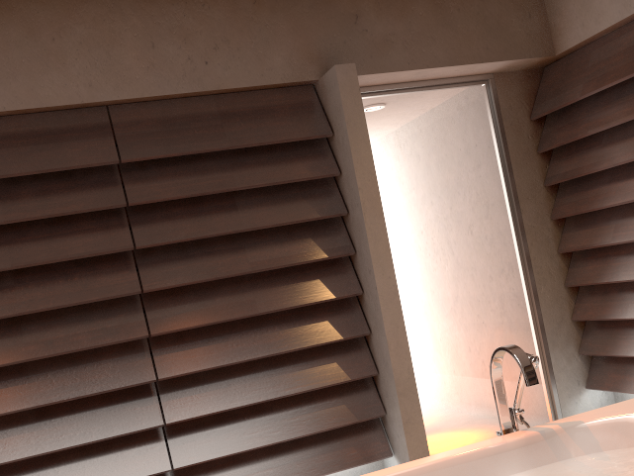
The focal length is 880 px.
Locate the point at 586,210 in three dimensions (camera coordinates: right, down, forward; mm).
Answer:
(1395, -143, 4465)

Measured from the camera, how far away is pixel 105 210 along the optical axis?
3903mm

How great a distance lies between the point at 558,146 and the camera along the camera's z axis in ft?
15.8

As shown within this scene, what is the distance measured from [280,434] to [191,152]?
1308 millimetres

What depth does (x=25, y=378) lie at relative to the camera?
12.1 feet

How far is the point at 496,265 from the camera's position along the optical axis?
471 cm

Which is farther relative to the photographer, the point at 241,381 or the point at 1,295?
the point at 241,381

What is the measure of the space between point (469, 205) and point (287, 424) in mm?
1570

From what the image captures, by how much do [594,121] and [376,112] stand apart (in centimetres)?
112

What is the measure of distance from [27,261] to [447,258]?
6.89ft

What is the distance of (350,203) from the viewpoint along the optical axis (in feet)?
13.4

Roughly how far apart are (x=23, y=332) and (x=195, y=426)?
822 millimetres

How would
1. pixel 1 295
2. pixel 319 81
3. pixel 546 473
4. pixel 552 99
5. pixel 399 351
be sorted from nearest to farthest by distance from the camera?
pixel 546 473 → pixel 1 295 → pixel 399 351 → pixel 319 81 → pixel 552 99

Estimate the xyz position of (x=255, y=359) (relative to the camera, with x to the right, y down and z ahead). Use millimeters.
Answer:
(-269, 537, 3931)

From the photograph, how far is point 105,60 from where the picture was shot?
3.94 metres

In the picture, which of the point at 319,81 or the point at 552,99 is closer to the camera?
the point at 319,81

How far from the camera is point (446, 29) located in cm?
445

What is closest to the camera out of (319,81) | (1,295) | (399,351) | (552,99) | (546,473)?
(546,473)

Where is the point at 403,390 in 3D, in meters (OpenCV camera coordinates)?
(0.38, 0.68, 3.92)

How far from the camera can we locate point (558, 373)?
4.72m

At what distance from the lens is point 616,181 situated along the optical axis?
4.28 m

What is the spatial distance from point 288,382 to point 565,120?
2048mm

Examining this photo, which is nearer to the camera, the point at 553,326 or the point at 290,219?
the point at 290,219
